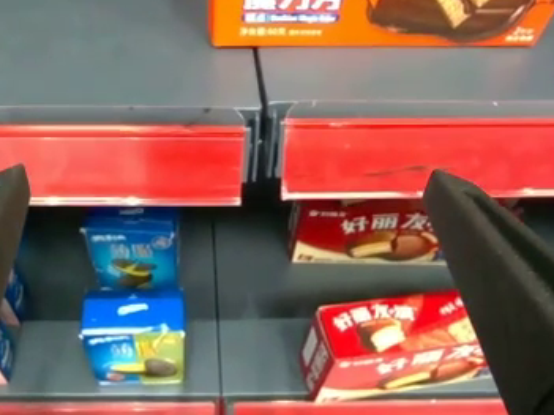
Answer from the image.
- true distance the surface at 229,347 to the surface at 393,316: 184 mm.
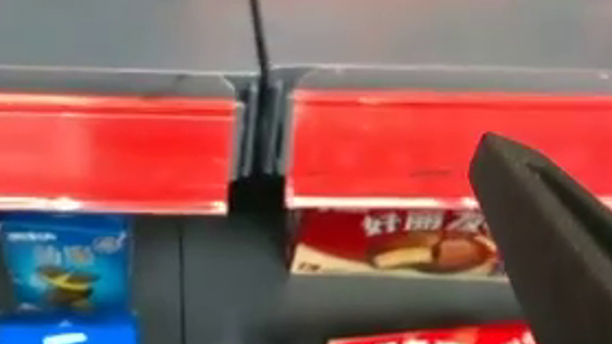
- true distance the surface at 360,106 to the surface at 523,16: 75 mm.
